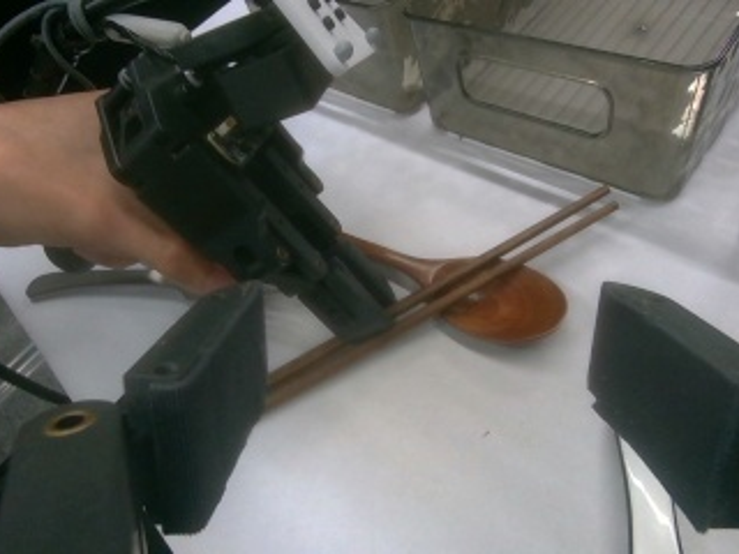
(1) What's the camera's distance to the chopsticks at (449,289)?
Solution: 235 millimetres
(2) What distance separates the spot at (633,259) from the camera?
Solution: 230 millimetres
(3) distance from camera to the spot at (449,121)?
Solution: 302 millimetres
(4) Which one is farther, camera-wise: the spot at (292,130) or the spot at (292,178)?
Solution: The spot at (292,130)
(5) Depth to the spot at (176,444), please.
Solution: 66 millimetres
